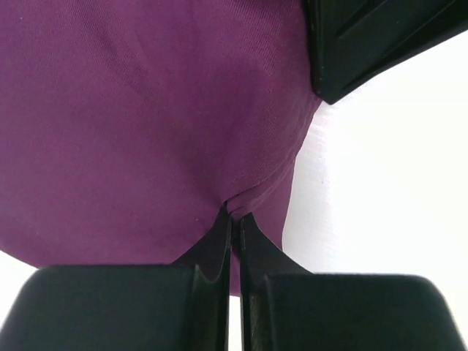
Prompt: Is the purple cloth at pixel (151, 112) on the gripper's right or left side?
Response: left

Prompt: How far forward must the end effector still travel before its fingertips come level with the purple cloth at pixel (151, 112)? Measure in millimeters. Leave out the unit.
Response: 41

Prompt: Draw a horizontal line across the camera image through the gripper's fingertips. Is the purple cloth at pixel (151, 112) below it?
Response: no

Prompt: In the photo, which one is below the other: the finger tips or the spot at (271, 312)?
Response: the spot at (271, 312)

